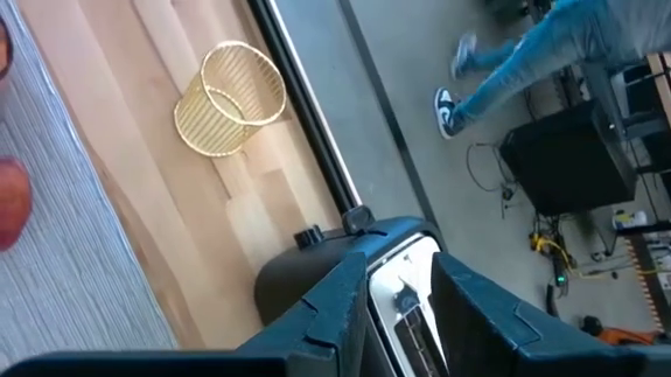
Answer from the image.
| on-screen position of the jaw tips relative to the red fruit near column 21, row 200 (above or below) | below |
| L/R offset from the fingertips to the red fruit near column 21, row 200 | 27 centimeters left |
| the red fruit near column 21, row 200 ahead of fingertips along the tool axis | 16 centimeters |
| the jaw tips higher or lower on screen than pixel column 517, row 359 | higher |
